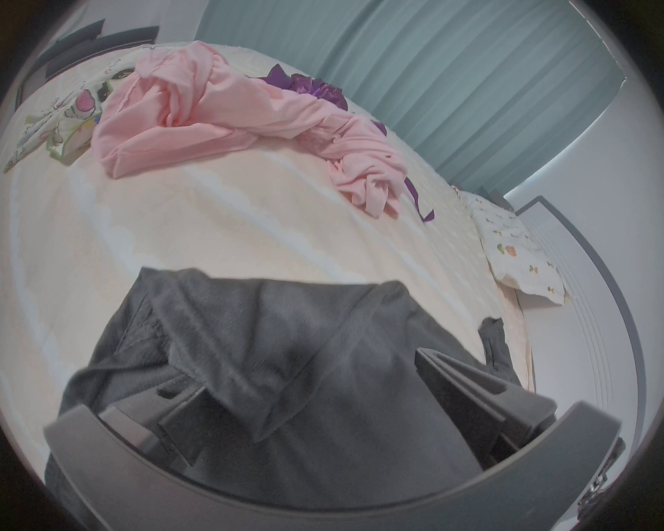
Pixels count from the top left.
Do you think the point at 309,314 or the point at 301,254 is closer to the camera?
point at 309,314
what depth is the point at 327,244 at
[mm] A rough figure will do. Leave out the unit.
143
I'd like the distance from the camera to the point at 298,233. [mm] A rough figure will do. Leave out the unit.
132
In this picture, how far from the camera is the point at 215,208 in mm? A rough figure will do. Leave out the unit.
105
The point at 315,225 is less than 100 millimetres from camera, true? Write 1 for yes and 0 for no.
0
need distance the point at 298,233 to the point at 327,244
[mm] A rough figure will do. Leave out the unit.
25
Say the depth of the point at 196,125. [mm] A rough figure will do. Leave out the unit.
96
